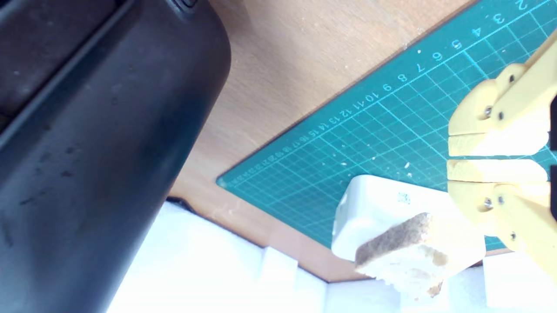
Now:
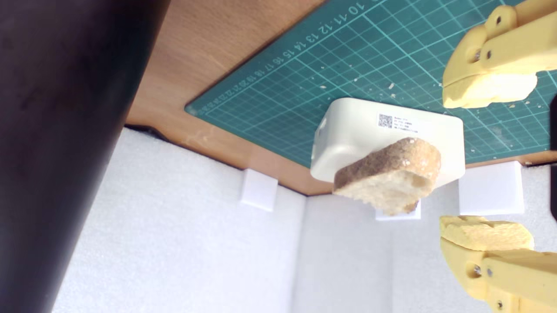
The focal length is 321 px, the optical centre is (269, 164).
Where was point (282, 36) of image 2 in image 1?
[308, 118]
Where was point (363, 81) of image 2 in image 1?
[381, 160]
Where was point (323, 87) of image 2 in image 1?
[343, 164]
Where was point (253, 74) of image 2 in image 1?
[281, 151]
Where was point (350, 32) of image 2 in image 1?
[367, 116]
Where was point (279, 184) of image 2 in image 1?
[299, 266]
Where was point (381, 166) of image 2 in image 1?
[401, 240]
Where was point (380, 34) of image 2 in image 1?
[393, 119]
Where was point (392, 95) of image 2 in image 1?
[409, 174]
